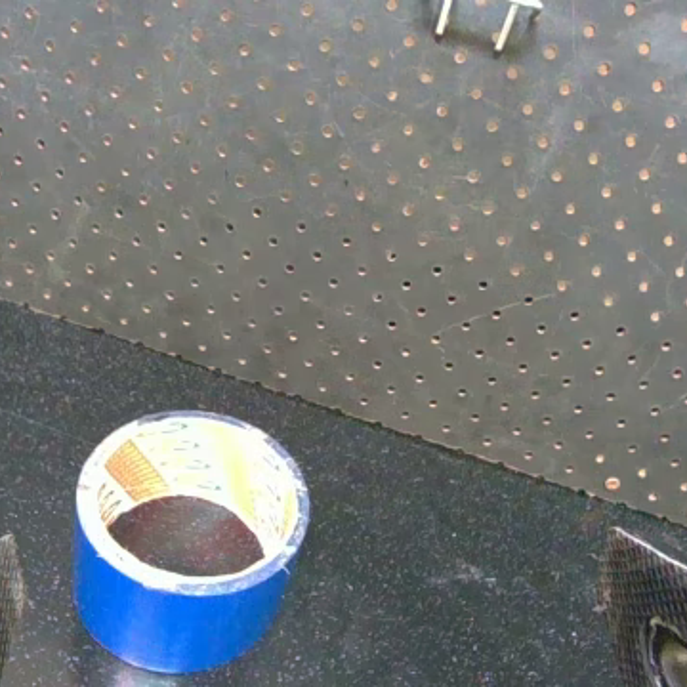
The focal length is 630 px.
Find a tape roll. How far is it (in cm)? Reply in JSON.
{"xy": [176, 621], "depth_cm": 21.3}
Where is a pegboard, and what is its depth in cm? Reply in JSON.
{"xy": [550, 249], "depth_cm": 32.0}
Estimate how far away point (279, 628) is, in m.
0.255
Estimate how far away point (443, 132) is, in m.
0.307
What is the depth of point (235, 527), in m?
0.293
